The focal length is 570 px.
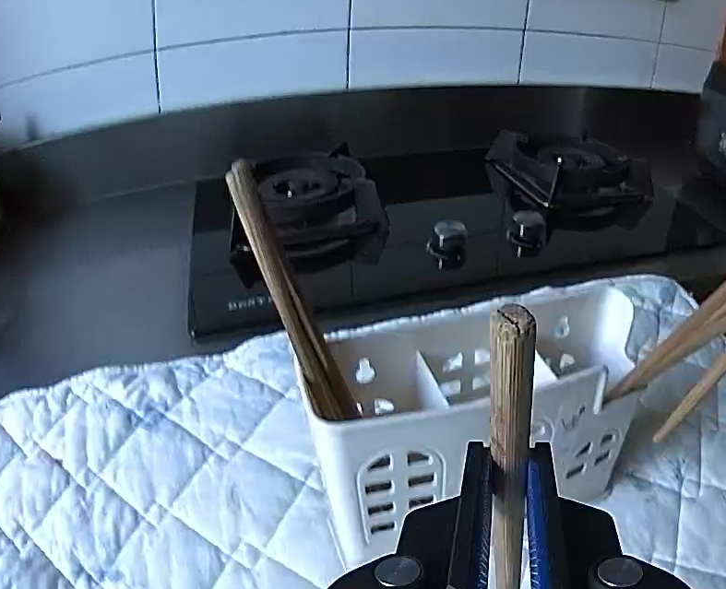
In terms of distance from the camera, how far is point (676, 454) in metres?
0.372

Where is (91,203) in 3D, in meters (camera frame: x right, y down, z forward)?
(-0.472, -0.153, 0.886)

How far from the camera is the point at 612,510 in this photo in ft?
1.122

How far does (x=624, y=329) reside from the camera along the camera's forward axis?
0.315 metres

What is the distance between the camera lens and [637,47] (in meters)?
0.997

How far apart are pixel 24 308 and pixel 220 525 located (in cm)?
46.0

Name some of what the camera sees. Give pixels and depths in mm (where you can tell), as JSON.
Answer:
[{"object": "upright wooden chopstick", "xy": [513, 384], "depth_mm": 107}, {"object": "steel counter", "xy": [72, 274], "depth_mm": 697}, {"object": "black gas stove", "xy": [450, 237], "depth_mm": 671}, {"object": "white quilted cloth", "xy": [136, 513], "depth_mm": 367}, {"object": "white slotted utensil holder", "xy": [469, 430]}]

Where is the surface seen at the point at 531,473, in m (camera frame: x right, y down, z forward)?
(0.034, 0.037, 0.110)

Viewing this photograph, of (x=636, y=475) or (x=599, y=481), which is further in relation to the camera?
(x=636, y=475)

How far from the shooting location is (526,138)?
886 millimetres

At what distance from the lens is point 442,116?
98.2cm

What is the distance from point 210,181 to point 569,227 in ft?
1.878

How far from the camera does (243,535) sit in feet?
1.149

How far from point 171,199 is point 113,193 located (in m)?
0.133

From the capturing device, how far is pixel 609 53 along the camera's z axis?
3.270 feet

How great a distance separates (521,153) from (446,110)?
0.657 feet

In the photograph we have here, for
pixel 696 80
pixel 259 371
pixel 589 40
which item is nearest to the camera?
pixel 259 371

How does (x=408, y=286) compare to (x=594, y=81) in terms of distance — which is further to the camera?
(x=594, y=81)
